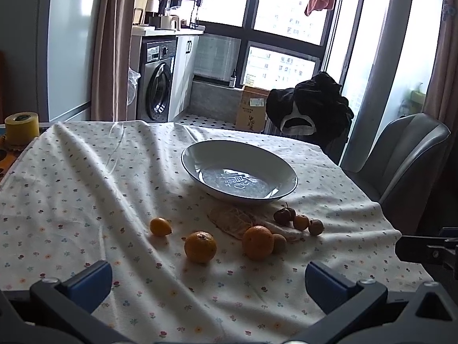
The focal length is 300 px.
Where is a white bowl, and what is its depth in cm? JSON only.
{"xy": [236, 172], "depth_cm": 55.1}
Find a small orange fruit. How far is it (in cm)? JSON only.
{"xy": [201, 246], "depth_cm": 34.2}
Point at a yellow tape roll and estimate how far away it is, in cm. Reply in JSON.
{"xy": [22, 125], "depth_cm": 51.7}
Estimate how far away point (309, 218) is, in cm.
47.3
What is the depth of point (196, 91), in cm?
300.2
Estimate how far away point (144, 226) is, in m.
0.392
